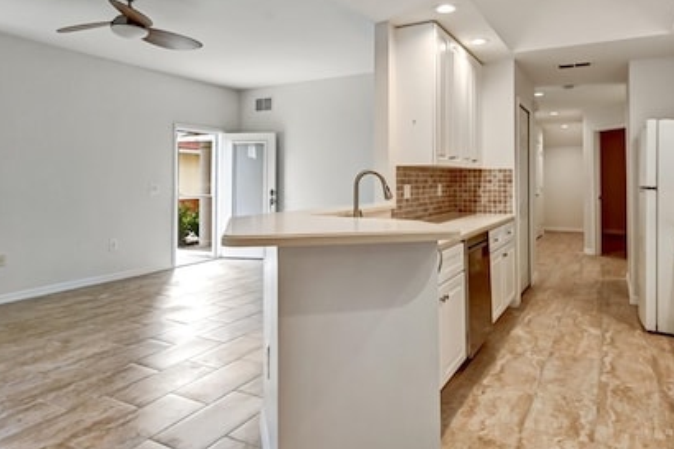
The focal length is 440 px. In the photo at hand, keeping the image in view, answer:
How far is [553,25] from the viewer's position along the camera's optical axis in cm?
339

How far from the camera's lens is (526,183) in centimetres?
494

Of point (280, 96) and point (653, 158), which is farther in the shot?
point (280, 96)

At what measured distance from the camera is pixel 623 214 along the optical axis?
8495 millimetres

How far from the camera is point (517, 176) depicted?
4227 millimetres

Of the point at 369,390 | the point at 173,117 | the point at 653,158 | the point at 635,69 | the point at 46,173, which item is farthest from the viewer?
the point at 173,117

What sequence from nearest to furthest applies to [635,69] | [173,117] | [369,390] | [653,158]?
[369,390] → [653,158] → [635,69] → [173,117]

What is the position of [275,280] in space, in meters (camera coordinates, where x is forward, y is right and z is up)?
(1.59, -0.21, -0.19)

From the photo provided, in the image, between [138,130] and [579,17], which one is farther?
[138,130]

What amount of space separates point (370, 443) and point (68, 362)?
2503 millimetres

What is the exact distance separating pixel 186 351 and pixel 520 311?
9.42 ft

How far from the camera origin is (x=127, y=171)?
576 cm

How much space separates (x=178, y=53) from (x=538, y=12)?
12.9 ft

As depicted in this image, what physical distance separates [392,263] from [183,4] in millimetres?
3245

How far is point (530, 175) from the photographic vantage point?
5.17 m

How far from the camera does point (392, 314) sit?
1.63 m

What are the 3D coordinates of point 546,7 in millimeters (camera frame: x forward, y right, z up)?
(3269, 1689, 1745)

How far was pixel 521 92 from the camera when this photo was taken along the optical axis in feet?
14.8

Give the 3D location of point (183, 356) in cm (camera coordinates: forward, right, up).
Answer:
(332, -105, -90)

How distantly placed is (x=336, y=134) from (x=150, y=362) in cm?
402

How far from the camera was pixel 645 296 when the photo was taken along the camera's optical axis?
136 inches

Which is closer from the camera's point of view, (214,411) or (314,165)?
(214,411)

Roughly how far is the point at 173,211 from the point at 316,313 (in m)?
5.22
